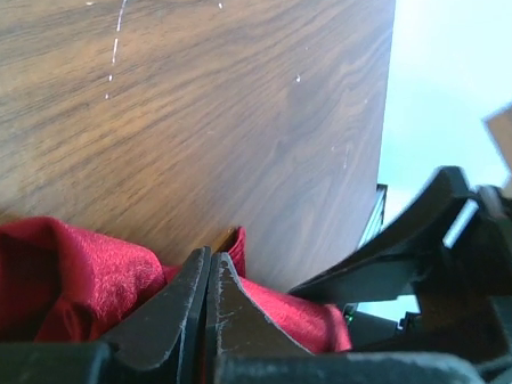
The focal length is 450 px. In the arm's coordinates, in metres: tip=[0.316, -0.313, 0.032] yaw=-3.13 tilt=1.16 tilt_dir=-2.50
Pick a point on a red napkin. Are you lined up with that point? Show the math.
Red napkin: pixel (59, 280)
Spot straight below the gripper: (153, 246)
Offset right in the image ≈ -0.049 m
Offset up in the image ≈ 0.011 m (measured parallel to the ground, though from here the point appears below the landing spot)
Image right, in the arm's axes = (cos(yaw), sin(yaw)) = (cos(-3.13), sin(-3.13)) = (-1.000, -0.012)
Image up, in the arm's axes = (-sin(yaw), cos(yaw)) = (0.012, -1.000)
Move = offset right * image right + offset up * image up = -0.049 * (-1.000, -0.012) + 0.011 * (0.012, -1.000) = (0.049, -0.010) m
Target = tip + move = (0.316, -0.313) + (0.049, -0.010) = (0.365, -0.323) m
Length of the move = sqrt(0.049^2 + (-0.010)^2) = 0.050 m
Lined up (within 0.02 m)? 0.050 >= 0.02, so no
